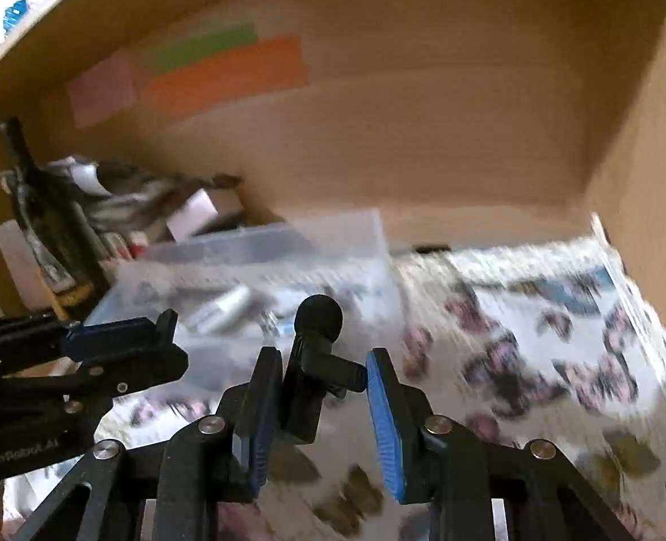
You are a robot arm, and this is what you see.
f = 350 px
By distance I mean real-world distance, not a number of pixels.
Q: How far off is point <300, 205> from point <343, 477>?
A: 12.8 inches.
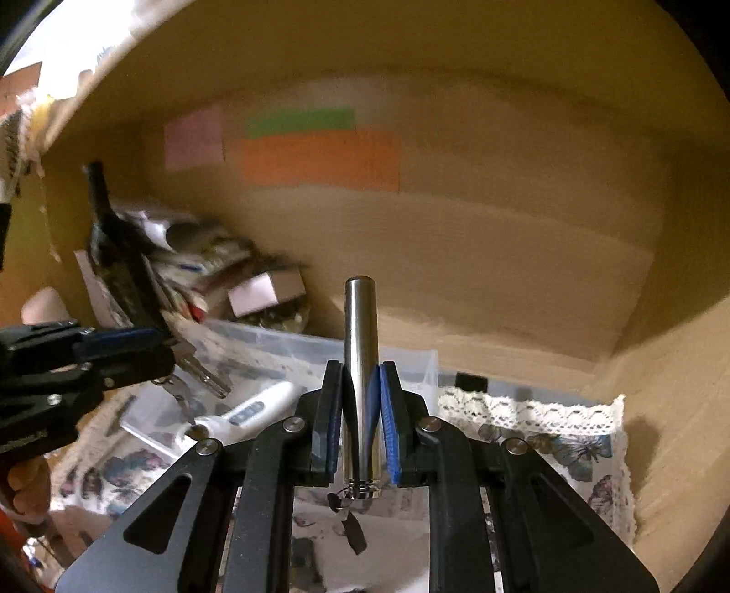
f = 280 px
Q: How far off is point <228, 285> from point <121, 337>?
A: 8.5 inches.
